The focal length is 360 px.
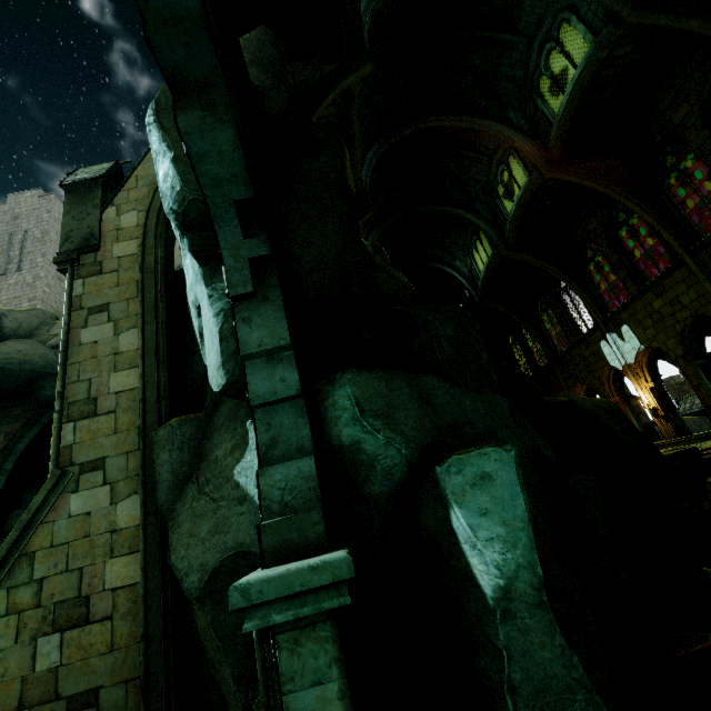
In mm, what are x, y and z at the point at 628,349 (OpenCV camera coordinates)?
(14601, -327, 19031)

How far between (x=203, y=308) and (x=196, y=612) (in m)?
4.25

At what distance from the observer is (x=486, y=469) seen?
124 inches

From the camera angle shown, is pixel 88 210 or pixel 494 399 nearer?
pixel 494 399

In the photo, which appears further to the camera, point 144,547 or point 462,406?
point 144,547

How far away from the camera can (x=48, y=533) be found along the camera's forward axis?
19.3 feet

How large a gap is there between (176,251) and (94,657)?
22.2 meters

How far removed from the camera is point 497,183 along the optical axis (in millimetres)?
21984

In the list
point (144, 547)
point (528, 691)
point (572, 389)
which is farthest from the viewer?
point (572, 389)

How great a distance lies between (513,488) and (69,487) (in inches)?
281

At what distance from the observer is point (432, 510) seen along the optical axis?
3271mm

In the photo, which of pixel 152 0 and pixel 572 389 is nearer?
pixel 152 0

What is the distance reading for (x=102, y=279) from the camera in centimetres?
783

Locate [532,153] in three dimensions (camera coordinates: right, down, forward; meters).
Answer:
(8.61, -9.80, 17.28)

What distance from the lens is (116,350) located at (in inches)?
281

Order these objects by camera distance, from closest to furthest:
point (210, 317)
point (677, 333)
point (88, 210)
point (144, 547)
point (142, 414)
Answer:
1. point (210, 317)
2. point (144, 547)
3. point (142, 414)
4. point (88, 210)
5. point (677, 333)

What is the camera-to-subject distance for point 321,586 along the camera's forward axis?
2639 millimetres

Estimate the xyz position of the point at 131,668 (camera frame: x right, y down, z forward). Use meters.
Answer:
(-3.24, 4.53, 5.15)

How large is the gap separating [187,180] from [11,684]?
25.0 feet

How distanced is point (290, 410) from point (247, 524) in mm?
1786

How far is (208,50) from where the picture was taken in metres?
3.51

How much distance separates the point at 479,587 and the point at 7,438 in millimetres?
23797

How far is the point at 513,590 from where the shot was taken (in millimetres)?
2615
